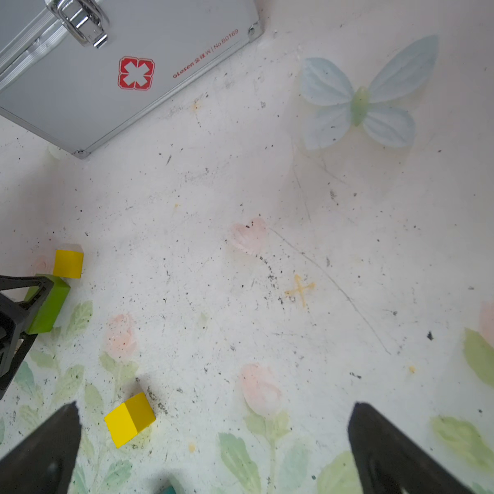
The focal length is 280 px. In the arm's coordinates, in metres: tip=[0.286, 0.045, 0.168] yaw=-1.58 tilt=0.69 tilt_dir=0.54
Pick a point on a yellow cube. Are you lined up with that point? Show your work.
Yellow cube: at (130, 417)
Going straight down, the gripper lands at: (285, 343)
Offset right in the picture ≈ -0.138 m
Offset up in the picture ≈ -0.066 m
Picture right, in the arm's axes = (cos(yaw), sin(yaw)) = (cos(-1.58), sin(-1.58)) = (-0.009, -1.000)
Picture up, in the arm's axes = (-sin(yaw), cos(yaw)) = (1.000, -0.009)
Move = offset right × picture right + offset up × picture up = -0.138 × (-0.009, -1.000) + (-0.066) × (1.000, -0.009) = (-0.065, 0.139) m
New position = tip + move = (0.286, 0.045) + (-0.065, 0.139) = (0.221, 0.184) m
Distance to move = √((-0.065)² + 0.139²) = 0.153 m
Lined up (within 0.02 m)? 0.153 ≥ 0.02, so no
